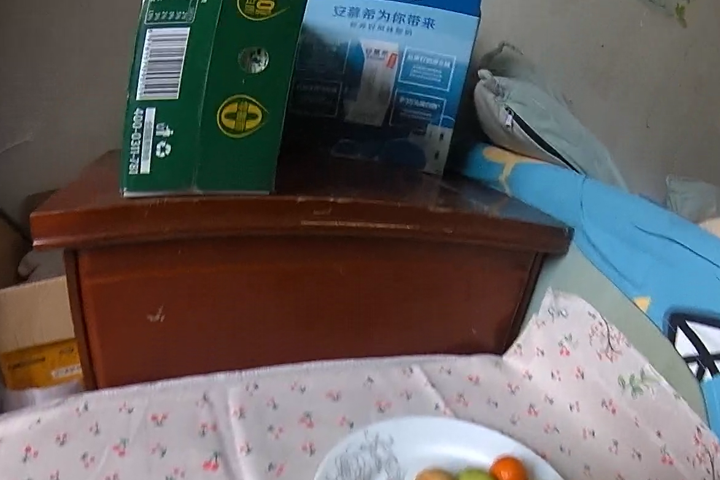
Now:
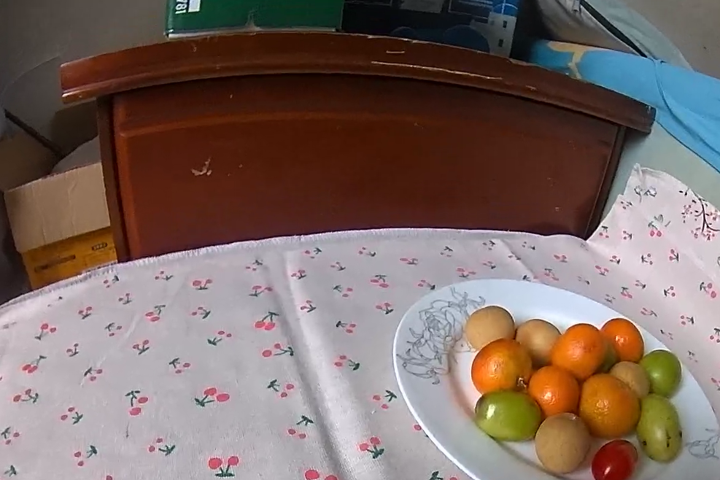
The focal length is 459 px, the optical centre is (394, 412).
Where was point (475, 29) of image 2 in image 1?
[413, 142]
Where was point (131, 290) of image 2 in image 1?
[99, 420]
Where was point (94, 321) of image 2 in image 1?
[70, 449]
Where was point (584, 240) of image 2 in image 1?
[500, 357]
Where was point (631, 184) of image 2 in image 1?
[545, 305]
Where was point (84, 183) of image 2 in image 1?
[52, 295]
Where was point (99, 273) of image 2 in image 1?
[70, 400]
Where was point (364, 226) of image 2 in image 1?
[297, 360]
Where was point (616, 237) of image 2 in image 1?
[530, 353]
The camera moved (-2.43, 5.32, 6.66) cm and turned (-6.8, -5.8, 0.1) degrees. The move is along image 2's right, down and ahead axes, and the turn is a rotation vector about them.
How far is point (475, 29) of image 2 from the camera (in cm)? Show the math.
In image 1: (413, 142)
Lens distortion: too large to triangulate
Depth by eye ~ 40.1 cm
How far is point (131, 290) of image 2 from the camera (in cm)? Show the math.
In image 1: (99, 420)
Lens distortion: too large to triangulate
Depth by eye ~ 27.7 cm
